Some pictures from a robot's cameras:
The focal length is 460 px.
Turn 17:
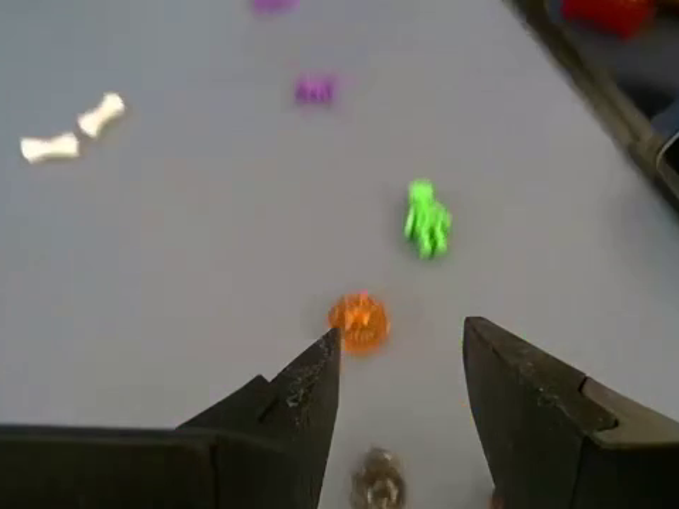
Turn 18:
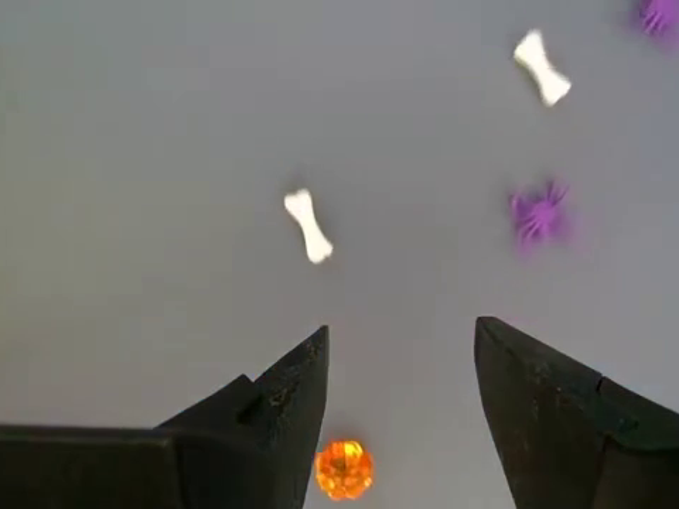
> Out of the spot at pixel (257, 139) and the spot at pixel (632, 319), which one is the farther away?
spot at pixel (632, 319)
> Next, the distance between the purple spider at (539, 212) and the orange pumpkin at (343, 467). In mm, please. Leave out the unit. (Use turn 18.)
128
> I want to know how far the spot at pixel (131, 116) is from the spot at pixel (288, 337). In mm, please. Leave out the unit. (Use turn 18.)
93
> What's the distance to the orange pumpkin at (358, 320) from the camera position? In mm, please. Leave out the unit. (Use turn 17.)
176
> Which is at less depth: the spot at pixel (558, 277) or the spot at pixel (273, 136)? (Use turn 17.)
spot at pixel (558, 277)
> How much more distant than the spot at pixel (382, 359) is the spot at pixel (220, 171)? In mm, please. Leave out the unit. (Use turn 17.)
46
